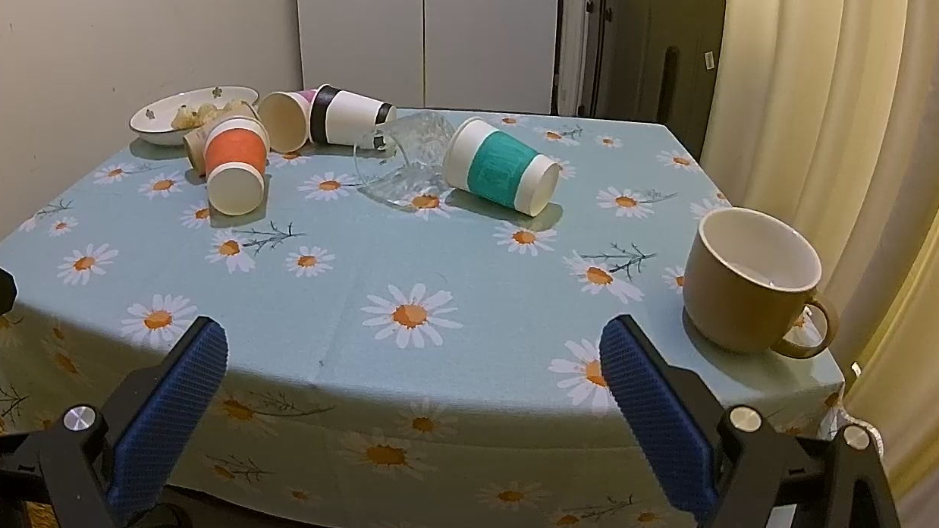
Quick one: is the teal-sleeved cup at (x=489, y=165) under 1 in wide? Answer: no
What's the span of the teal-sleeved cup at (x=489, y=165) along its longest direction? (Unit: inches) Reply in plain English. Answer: The longest side of the teal-sleeved cup at (x=489, y=165) is approximately 4.1 in.
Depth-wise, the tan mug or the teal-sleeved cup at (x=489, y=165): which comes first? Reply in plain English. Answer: Between the tan mug and the teal-sleeved cup at (x=489, y=165), the one that comes first in depth is the tan mug.
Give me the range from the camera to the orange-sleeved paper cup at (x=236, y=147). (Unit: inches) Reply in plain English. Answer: The image puts the orange-sleeved paper cup at (x=236, y=147) at a depth of 16.8 in.
